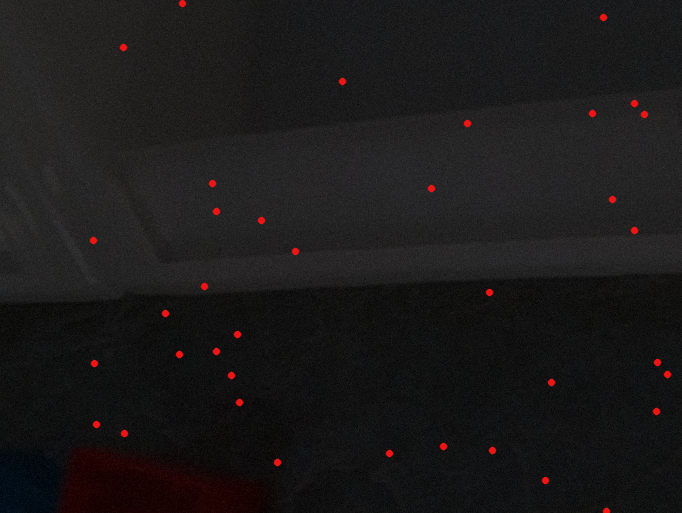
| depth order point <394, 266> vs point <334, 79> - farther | point <334, 79> |
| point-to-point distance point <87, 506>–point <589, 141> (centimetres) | 11.5 |
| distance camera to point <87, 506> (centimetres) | 19.1 |
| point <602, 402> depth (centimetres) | 17.2 |
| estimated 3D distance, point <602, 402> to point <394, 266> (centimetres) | 4.5 |
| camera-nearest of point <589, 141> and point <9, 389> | point <589, 141> |
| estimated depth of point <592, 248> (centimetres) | 14.7 |
